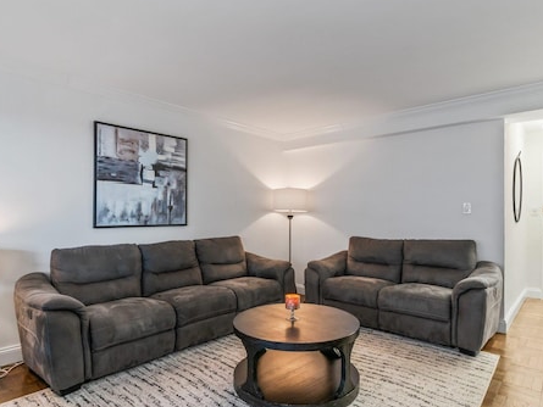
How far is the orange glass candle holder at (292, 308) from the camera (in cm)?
264.3
